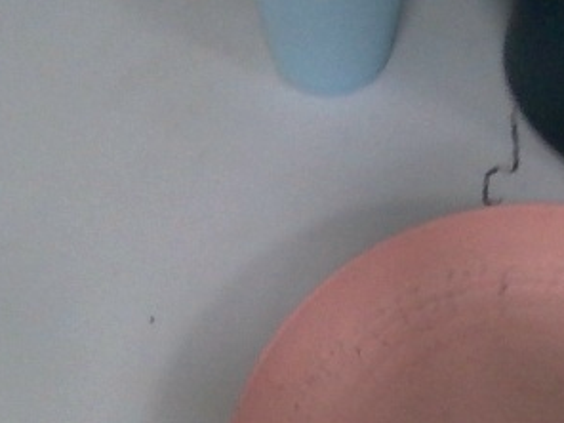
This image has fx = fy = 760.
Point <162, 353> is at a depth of 299 millimetres.
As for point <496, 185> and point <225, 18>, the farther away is point <225, 18>.
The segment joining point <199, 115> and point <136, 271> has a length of 86 millimetres.
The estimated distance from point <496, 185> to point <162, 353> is 158 millimetres.
